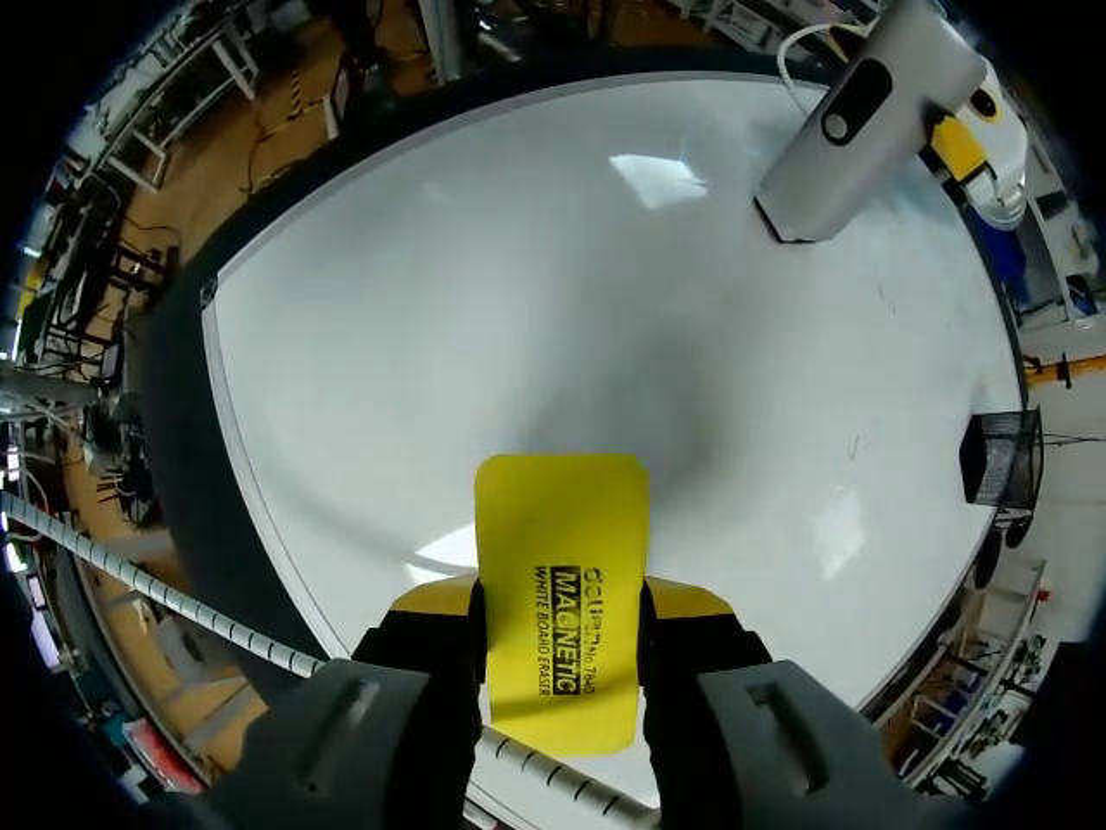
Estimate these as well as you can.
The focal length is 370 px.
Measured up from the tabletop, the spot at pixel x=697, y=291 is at 0.000m.
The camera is 0.167m above the tabletop.
